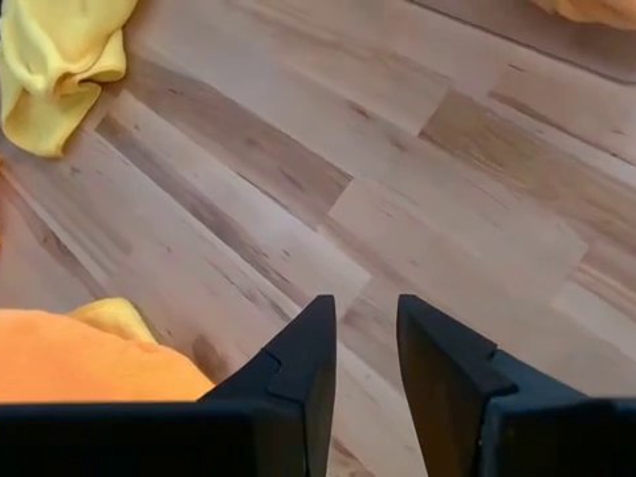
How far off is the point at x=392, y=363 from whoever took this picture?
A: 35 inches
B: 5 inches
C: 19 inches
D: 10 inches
D
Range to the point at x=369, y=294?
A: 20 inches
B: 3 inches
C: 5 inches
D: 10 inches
D
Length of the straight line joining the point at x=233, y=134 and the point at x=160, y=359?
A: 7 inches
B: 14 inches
A
